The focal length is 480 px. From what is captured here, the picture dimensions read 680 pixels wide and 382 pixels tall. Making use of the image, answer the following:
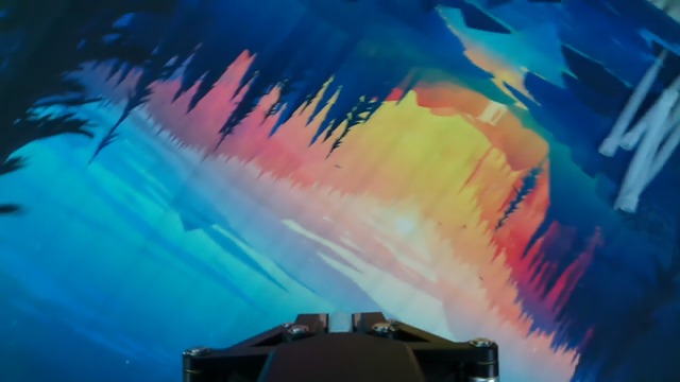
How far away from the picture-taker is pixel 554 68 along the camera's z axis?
0.57m

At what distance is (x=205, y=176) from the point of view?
55.0 centimetres

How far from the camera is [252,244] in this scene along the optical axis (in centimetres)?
54.6

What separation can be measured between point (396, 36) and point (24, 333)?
1.771 feet

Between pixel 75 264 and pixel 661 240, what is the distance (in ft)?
2.19

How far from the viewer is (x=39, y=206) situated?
543 millimetres

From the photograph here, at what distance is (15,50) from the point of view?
0.56 metres

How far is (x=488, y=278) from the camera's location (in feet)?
1.80

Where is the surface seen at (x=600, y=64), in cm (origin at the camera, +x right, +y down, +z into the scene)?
(30.6, -15.9, 57.4)

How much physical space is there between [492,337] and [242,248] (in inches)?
11.83

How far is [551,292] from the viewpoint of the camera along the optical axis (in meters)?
0.55

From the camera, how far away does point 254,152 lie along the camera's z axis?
55.5 centimetres

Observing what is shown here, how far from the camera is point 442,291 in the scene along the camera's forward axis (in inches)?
21.57

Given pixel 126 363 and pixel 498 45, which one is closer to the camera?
pixel 126 363

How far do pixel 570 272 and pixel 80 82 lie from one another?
0.60 metres

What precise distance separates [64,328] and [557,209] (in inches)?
22.52

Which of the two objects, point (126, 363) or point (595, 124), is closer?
point (126, 363)

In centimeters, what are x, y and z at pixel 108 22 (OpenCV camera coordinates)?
(-27.5, -20.5, 56.2)

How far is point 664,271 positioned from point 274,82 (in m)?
0.50

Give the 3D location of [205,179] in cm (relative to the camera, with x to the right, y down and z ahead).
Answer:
(-15.9, -2.1, 55.0)
